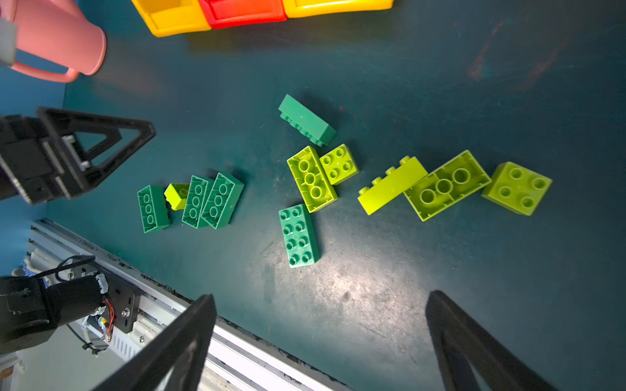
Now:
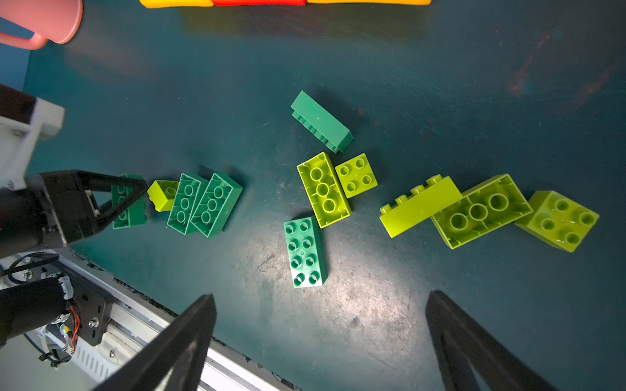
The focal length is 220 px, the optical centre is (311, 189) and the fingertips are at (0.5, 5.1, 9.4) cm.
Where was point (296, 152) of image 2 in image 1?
[288, 148]
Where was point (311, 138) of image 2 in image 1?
[298, 135]
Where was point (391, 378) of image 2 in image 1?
[380, 345]
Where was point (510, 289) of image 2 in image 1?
[481, 256]
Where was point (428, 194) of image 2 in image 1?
[398, 174]
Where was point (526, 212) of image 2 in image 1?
[485, 182]
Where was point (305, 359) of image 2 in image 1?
[305, 333]
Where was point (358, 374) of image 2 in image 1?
[352, 343]
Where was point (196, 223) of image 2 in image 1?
[206, 217]
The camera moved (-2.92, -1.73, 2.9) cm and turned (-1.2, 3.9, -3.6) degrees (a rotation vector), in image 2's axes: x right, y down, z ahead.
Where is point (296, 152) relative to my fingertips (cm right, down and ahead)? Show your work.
Match in image 1: (288, 148)
Lens distortion: small
Corrected for the turn = (288, 148) rotated by (1.2, -3.9, 3.6) degrees = (275, 141)
Shift in x = 275 - 296 = -21 px
Pixels from centre = 275 - 311 = -36 px
Depth = (focal length · move right - pixels from centre · move ahead) / shift = (220 · (-2.92) - (-36) · 2.9) / (-21) = (-642.4 - (-104.4)) / (-21) = -538 / (-21) = 25.6 cm
Right of the camera ≈ -1.7 cm
Down from the camera ≈ -4.1 cm
From the fingertips = (right, down, depth) - fingertips = (-1.7, -4.1, 25.6) - (0.5, 5.1, 9.4) = (-2.2, -9.2, 16.2) cm
Would closing now pinch that exact spot? no
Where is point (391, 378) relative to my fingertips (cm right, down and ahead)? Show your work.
Match in image 1: (380, 345)
Lens distortion: small
Corrected for the turn = (380, 345) rotated by (1.2, -3.9, 3.6) degrees = (354, 339)
Shift in y = 339 - 378 = -39 px
Pixels from centre = 339 - 189 = 150 px
Depth = (focal length · move down - pixels from centre · move ahead) / shift = (220 · (-1.73) - 150 · 2.9) / (-39) = (-380.6 - 435) / (-39) = -815.6 / (-39) = 20.9 cm
Right of the camera ≈ 7.6 cm
Down from the camera ≈ 16.8 cm
From the fingertips = (right, down, depth) - fingertips = (7.6, 16.8, 20.9) - (0.5, 5.1, 9.4) = (7.1, 11.7, 11.5) cm
Would closing now pinch that exact spot? no
